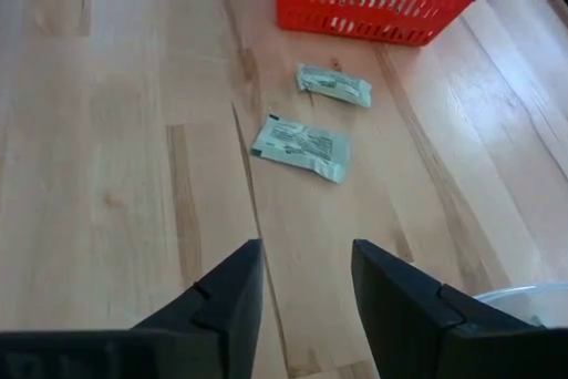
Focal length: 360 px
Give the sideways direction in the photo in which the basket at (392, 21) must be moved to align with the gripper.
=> Left.
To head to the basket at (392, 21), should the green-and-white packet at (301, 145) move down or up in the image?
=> Up.
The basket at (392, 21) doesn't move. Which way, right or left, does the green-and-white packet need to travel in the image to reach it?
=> Right.
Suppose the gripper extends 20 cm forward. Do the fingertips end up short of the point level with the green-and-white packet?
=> Nope.
